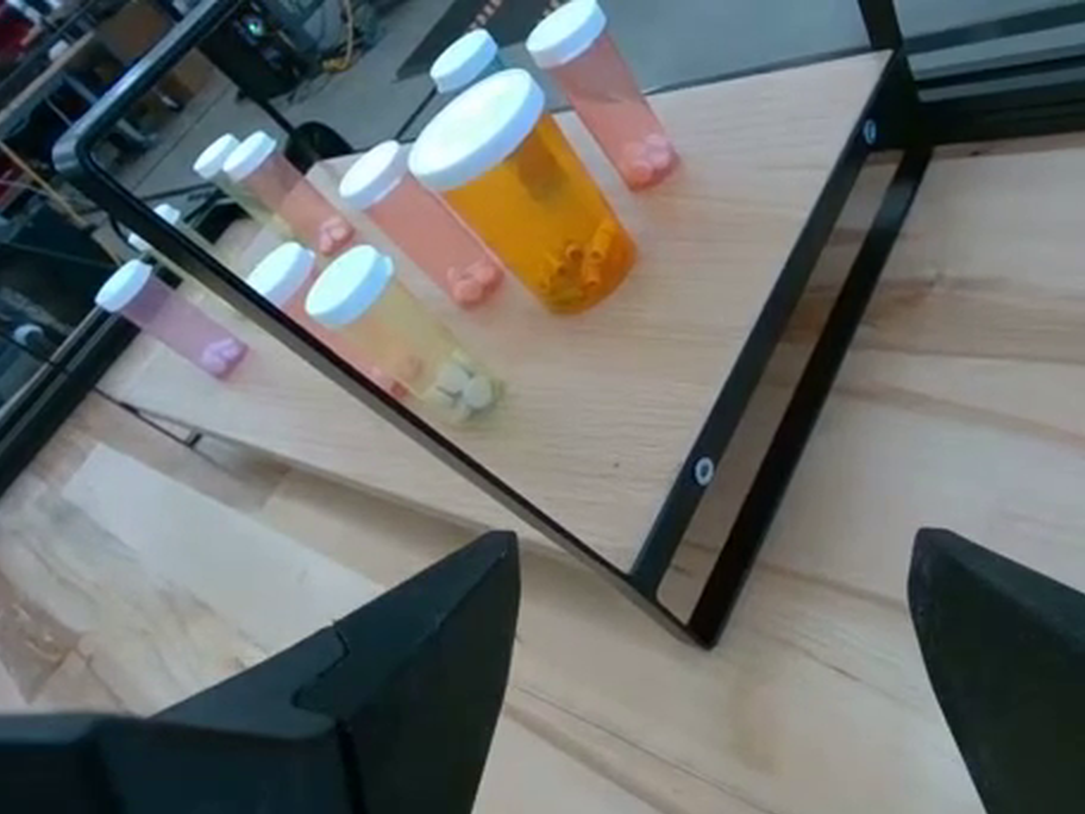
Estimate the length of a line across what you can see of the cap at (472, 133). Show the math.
True size: about 3.8 cm
Edges: (417, 175), (537, 85)
Apparent size = sqrt((537 - 417)^2 + (175 - 85)^2) = 150 px
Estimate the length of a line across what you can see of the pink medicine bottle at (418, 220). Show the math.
True size: about 5.7 cm
Edges: (358, 160), (491, 293)
Apparent size = sqrt((491 - 358)^2 + (293 - 160)^2) = 188 px
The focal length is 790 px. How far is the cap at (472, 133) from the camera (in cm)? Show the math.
Depth = focal length * true size / apparent size = 790 * 3.8 / 150 = 20.0 cm
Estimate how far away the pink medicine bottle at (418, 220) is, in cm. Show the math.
Depth = focal length * true size / apparent size = 790 * 5.7 / 188 = 24.0 cm
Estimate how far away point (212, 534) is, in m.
0.358
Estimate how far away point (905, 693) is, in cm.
18.7
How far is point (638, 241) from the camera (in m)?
0.239
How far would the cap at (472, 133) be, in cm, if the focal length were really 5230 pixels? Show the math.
Depth = focal length * true size / apparent size = 5230 * 3.8 / 150 = 132.5 cm
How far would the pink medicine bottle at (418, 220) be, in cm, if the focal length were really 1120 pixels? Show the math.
Depth = focal length * true size / apparent size = 1120 * 5.7 / 188 = 34.0 cm
